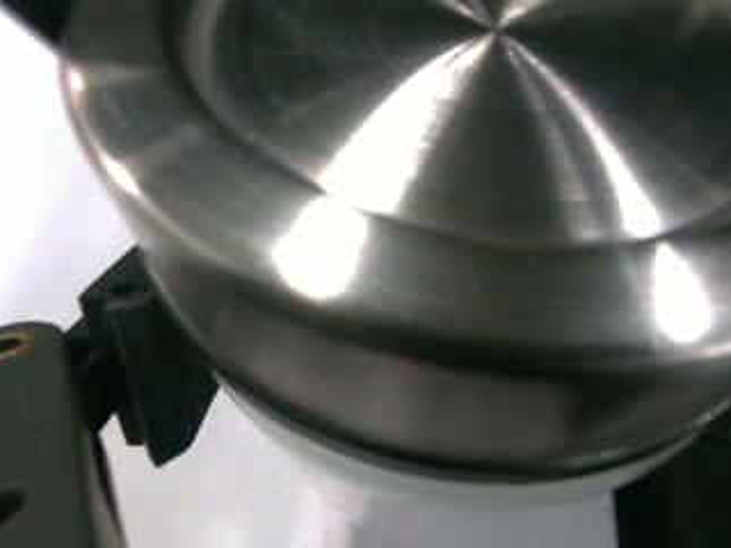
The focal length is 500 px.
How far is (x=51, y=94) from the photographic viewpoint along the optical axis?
305 mm

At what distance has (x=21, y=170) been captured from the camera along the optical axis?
10.64 inches

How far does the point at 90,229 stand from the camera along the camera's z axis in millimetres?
251

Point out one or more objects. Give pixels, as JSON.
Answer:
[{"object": "lid", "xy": [496, 147]}]

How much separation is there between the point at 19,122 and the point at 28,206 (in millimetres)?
66

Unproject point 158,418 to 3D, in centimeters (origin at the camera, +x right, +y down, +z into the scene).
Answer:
(-3.4, 2.4, 8.4)

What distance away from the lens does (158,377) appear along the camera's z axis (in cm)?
8.1

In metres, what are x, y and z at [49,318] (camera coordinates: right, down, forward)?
(-0.136, 0.019, 0.224)

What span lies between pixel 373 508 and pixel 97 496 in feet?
0.474

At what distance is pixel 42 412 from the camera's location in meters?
0.063

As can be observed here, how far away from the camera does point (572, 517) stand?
18.6cm

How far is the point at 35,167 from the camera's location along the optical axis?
0.890 ft

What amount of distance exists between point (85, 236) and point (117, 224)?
0.58 inches

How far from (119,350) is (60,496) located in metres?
0.029

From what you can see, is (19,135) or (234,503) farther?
(19,135)

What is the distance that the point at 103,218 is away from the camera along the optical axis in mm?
254

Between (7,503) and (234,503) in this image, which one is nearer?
(7,503)
